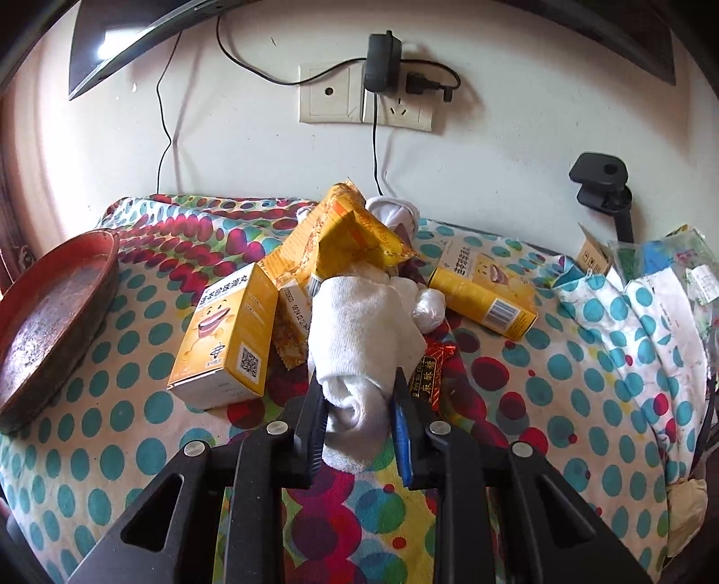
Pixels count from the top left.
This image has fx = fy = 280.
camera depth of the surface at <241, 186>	38.6 cm
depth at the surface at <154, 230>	31.8 cm
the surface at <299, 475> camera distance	6.5 cm
